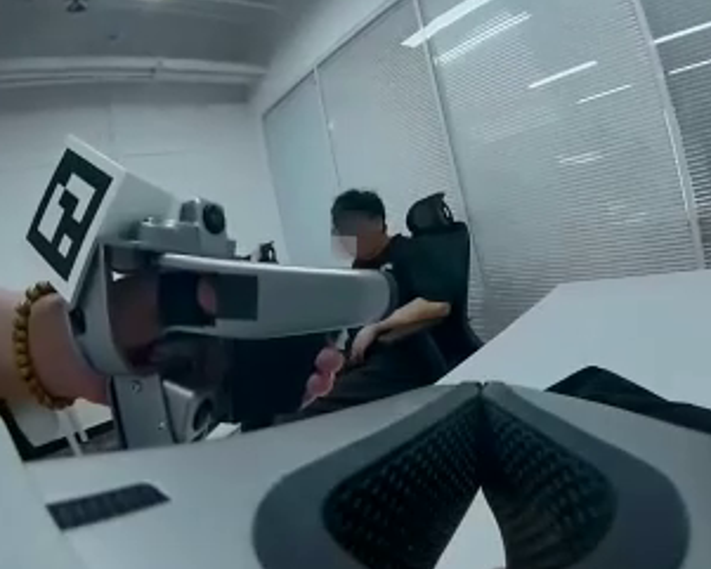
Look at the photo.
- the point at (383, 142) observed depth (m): 2.004
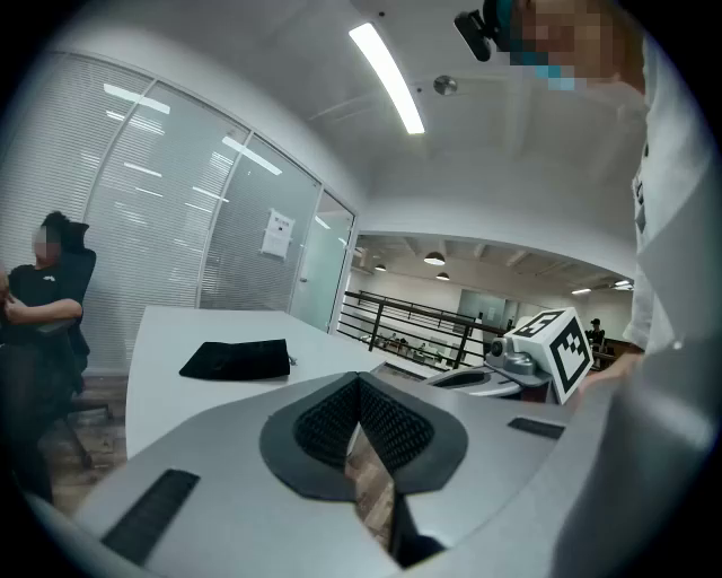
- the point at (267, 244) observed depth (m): 1.562
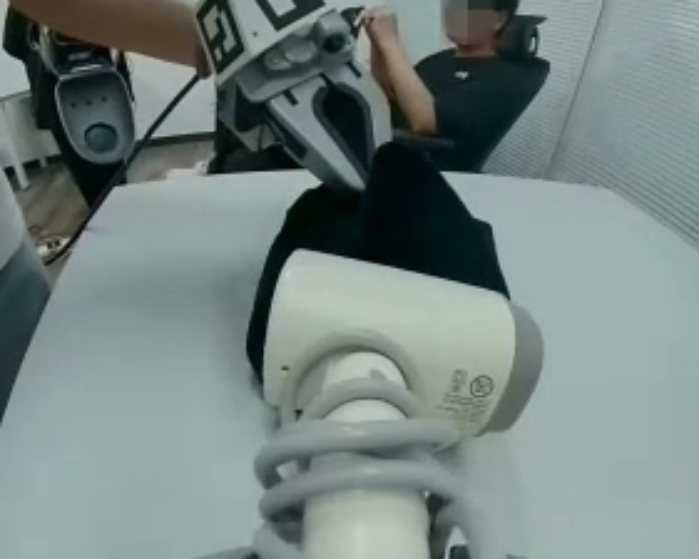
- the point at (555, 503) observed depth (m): 0.179
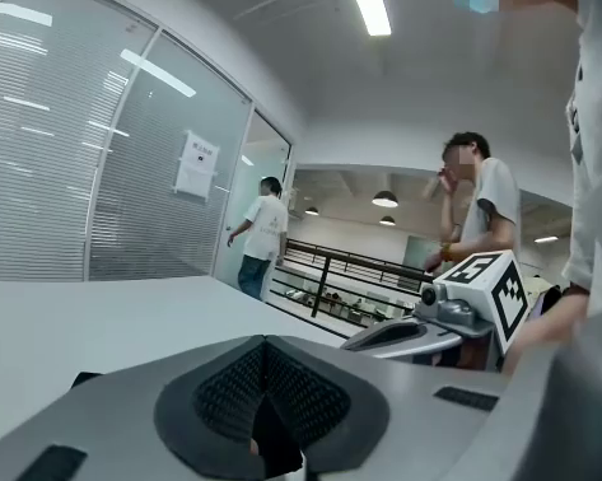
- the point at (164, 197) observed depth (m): 1.053
